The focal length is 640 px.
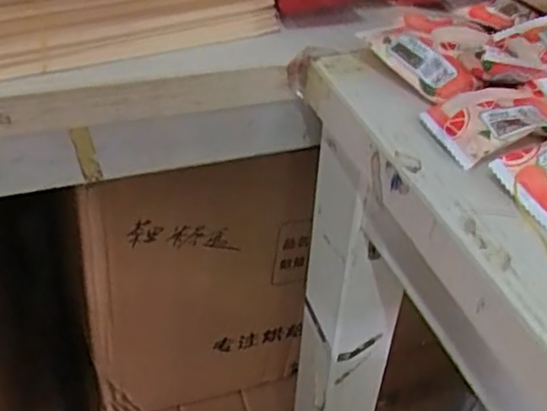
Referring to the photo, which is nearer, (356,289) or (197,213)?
(356,289)

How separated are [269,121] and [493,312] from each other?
0.19m

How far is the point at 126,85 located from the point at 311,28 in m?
0.12

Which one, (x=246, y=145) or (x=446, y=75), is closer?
(x=446, y=75)

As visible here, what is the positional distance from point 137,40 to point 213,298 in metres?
0.32

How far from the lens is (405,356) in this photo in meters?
0.78

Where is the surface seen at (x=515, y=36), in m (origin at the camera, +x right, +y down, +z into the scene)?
(0.134, -0.094, 0.352)

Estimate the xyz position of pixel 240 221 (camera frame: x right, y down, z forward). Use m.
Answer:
(-0.028, 0.013, 0.544)

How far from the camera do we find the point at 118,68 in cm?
34.1

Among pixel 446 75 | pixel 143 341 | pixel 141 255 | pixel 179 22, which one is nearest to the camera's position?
pixel 446 75

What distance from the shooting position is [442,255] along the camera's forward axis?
0.26m

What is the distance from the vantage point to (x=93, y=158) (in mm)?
366

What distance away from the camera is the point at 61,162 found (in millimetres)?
365

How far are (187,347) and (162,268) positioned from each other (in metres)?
0.11

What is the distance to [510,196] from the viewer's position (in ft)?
0.87

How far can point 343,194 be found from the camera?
1.203 feet

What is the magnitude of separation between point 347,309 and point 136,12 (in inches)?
8.67

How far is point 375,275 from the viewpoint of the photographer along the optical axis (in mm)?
415

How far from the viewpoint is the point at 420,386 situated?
778mm

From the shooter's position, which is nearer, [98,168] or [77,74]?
[77,74]

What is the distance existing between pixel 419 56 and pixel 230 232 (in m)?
0.27

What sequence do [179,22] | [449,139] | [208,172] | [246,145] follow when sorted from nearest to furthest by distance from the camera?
1. [449,139]
2. [179,22]
3. [246,145]
4. [208,172]

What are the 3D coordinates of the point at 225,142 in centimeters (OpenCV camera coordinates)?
(-2.9, -3.8, 38.7)
